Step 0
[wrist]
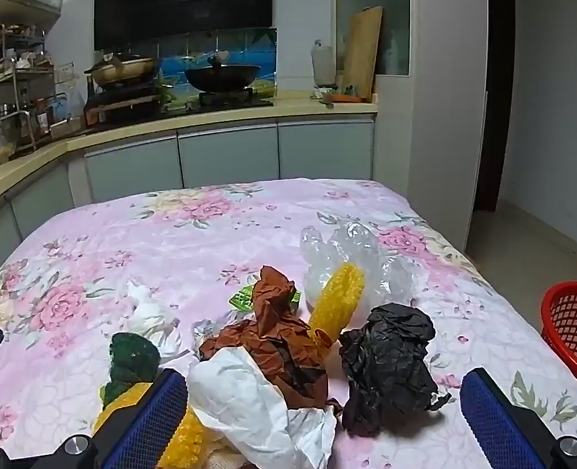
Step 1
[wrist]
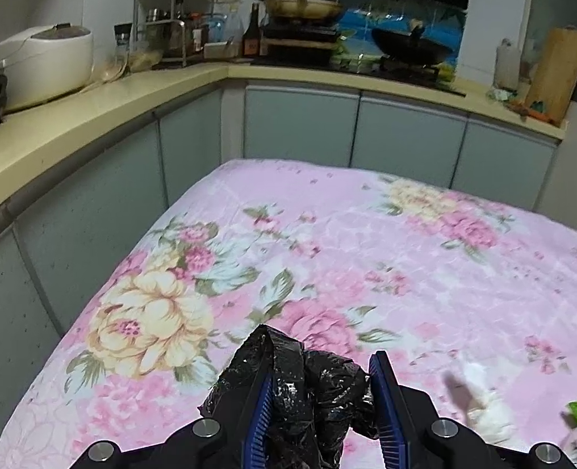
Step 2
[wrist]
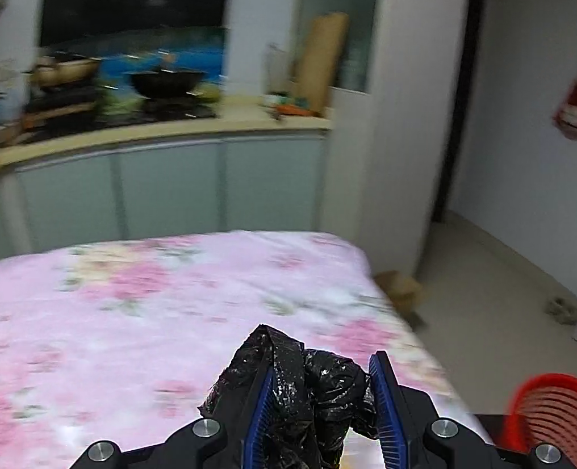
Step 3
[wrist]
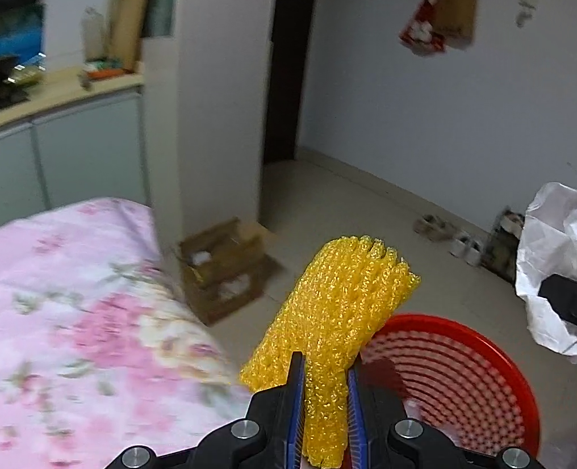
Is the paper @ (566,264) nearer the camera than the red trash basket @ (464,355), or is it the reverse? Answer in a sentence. Looking at the paper @ (566,264) and the red trash basket @ (464,355), the camera sits closer to the paper.
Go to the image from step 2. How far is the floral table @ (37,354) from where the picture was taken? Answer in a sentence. The floral table @ (37,354) has a depth from the camera of 0.299m.
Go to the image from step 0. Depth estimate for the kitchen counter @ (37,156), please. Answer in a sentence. The camera sees the kitchen counter @ (37,156) at a depth of 0.880m.
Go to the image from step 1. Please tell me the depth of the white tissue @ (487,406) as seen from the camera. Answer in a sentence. By my estimate, the white tissue @ (487,406) is 0.197m from the camera.
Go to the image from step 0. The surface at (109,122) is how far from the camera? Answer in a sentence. The camera depth at the surface at (109,122) is 1.342m.
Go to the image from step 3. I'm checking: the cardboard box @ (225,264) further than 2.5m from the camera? no
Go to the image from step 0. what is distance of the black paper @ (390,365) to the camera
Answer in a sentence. The black paper @ (390,365) lies at roughly 0.171m from the camera.
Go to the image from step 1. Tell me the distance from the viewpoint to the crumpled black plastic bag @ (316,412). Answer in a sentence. The crumpled black plastic bag @ (316,412) has a depth from the camera of 0.093m.
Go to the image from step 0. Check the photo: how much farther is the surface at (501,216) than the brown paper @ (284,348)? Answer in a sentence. Along the optical axis, the surface at (501,216) is offset behind the brown paper @ (284,348) by 2.044m.
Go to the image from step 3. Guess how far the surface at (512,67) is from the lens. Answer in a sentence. The estimated depth of the surface at (512,67) from the camera is 1.328m.
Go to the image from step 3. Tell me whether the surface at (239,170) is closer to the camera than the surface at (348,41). yes
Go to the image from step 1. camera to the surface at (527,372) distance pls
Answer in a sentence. The z-distance from the camera to the surface at (527,372) is 0.219m.
